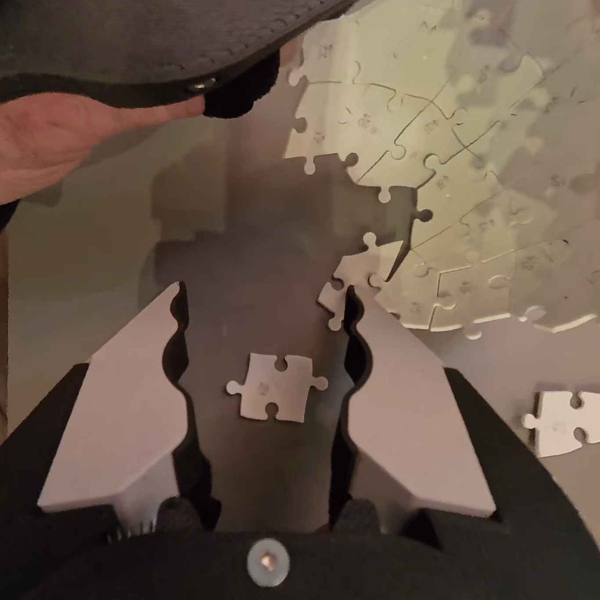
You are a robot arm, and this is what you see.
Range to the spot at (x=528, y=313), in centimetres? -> 13.0 cm
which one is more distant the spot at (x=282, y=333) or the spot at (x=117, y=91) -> the spot at (x=282, y=333)
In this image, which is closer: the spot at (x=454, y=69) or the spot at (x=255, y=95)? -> the spot at (x=255, y=95)
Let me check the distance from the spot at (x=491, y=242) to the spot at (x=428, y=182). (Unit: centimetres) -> 3.8 cm
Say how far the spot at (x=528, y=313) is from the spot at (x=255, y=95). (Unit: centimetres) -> 11.4 cm
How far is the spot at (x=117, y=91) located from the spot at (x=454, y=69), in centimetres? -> 12.1 cm
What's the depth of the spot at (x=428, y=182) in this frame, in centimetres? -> 16.3 cm
